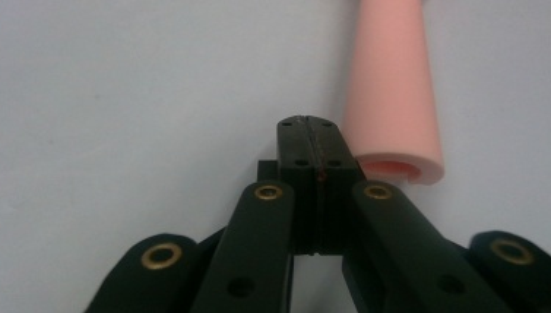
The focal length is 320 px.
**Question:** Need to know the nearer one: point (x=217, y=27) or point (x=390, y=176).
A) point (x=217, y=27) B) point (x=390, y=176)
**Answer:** B

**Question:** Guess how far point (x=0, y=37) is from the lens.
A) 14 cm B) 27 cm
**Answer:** A

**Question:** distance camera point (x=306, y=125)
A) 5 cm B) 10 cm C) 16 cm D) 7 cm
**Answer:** B

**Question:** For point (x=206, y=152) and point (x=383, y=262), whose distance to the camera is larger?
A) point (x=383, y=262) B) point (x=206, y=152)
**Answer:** B

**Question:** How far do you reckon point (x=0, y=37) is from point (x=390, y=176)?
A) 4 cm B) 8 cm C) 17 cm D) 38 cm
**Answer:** C

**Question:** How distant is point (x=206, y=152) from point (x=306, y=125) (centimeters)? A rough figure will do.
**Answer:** 4 cm

